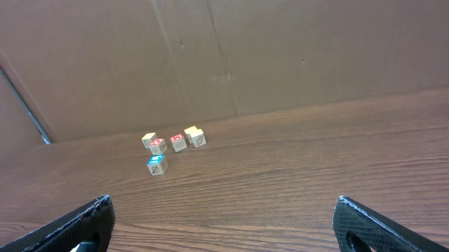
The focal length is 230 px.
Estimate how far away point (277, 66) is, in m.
0.57
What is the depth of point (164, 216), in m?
0.37
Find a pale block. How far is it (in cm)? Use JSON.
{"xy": [177, 139], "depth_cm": 54.7}
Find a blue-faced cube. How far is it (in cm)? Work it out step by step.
Pixel: (158, 164)
Endpoints: (156, 155), (158, 174)
Apparent span = √((158 - 156)² + (174 - 155)²) = 19 px
Physical span ≈ 4.2 cm
Depth = focal length · physical span / apparent span = 230 · 4.2 / 19 = 50.8 cm
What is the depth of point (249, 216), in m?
0.32
